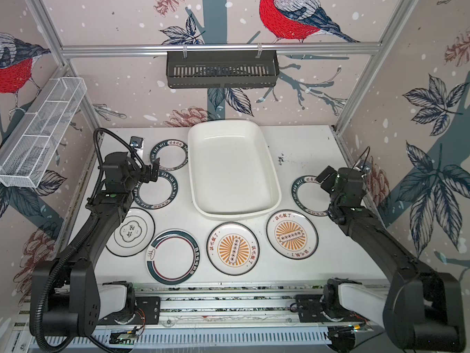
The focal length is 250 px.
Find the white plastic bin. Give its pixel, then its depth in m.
(233, 174), 1.053 m
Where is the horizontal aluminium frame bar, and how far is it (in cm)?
(256, 50), 92.2 cm
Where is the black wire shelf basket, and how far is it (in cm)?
(198, 69), 95.7 cm
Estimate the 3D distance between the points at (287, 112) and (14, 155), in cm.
107.7
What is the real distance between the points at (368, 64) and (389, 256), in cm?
80.2
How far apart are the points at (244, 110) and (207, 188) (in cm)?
43.9
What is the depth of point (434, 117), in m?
0.718
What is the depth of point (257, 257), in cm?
83.1
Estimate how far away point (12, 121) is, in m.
0.748
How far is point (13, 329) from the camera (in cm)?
72.9
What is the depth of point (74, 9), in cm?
85.4
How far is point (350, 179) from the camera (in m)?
0.643
